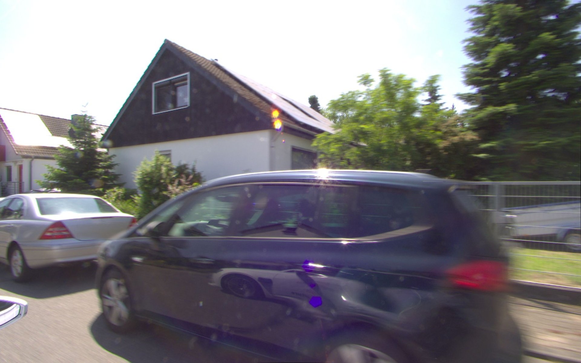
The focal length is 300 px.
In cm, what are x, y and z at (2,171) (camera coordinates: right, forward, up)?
(-2215, 2283, 117)

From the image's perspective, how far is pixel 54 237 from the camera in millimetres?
4605

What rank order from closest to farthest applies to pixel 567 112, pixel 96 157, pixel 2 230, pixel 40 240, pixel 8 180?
1. pixel 40 240
2. pixel 2 230
3. pixel 567 112
4. pixel 96 157
5. pixel 8 180

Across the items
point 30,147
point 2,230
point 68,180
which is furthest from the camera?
point 30,147

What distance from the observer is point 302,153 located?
1228cm

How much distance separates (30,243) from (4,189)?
2358 cm

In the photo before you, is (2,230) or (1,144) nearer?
(2,230)

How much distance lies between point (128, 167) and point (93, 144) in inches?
65.7

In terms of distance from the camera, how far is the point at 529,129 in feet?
29.4

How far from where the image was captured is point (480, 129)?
37.5 feet

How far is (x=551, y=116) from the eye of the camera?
867 centimetres

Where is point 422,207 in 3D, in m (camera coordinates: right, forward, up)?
(0.81, 1.83, -0.12)

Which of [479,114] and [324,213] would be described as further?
[479,114]

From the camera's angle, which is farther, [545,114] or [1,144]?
[1,144]

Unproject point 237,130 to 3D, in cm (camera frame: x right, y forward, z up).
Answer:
(-188, 1040, 190)

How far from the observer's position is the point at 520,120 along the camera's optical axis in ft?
31.6

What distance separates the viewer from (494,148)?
8.94 metres

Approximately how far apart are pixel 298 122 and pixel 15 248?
912cm

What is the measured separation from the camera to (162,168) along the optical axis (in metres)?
9.17

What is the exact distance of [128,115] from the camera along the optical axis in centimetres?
1401

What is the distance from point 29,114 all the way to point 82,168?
1696 cm

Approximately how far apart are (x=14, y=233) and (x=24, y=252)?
32cm

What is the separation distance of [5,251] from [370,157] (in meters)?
8.79
